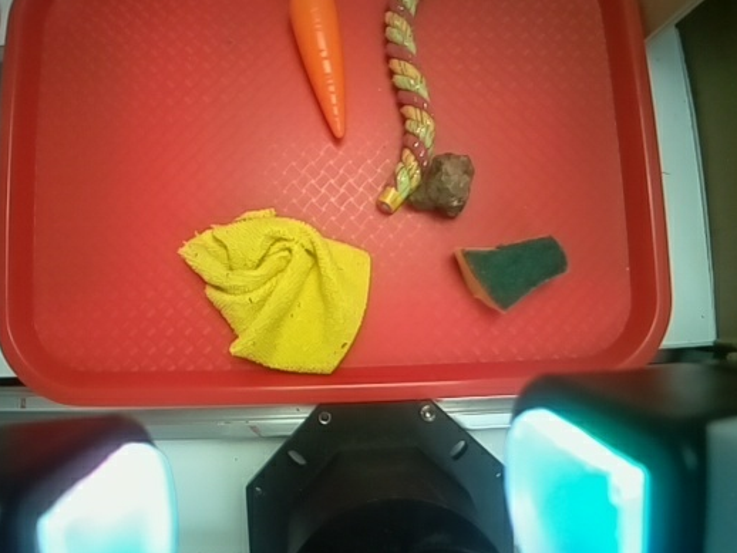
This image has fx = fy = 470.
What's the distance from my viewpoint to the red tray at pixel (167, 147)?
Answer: Roughly 0.289 m
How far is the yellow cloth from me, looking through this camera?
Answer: Roughly 0.267 m
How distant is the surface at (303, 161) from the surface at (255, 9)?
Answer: Roughly 0.109 m
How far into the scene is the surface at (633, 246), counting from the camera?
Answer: Roughly 0.304 m
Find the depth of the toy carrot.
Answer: Roughly 0.285 m
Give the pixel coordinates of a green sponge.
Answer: (514, 273)
